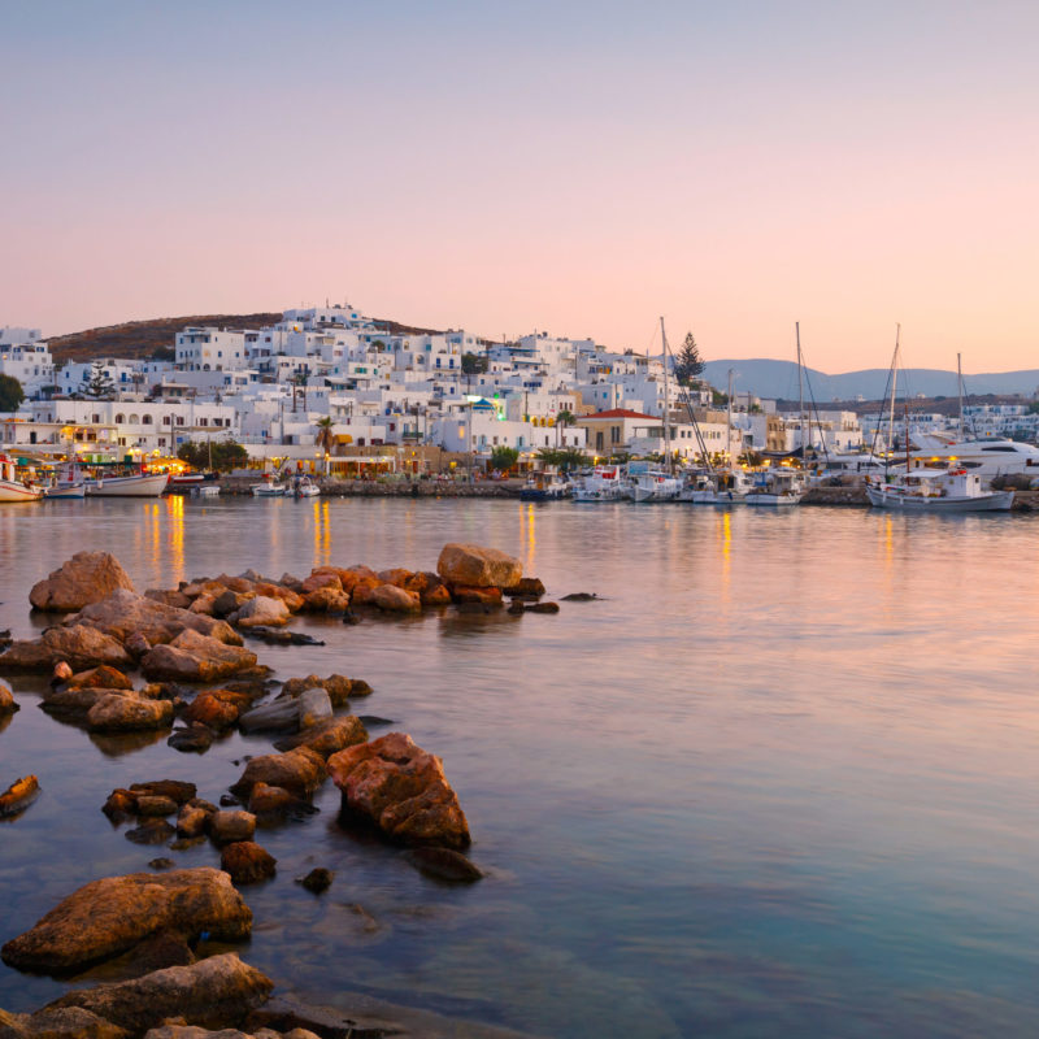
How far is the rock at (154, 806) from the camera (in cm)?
1162.5
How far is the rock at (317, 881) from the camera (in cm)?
999.2
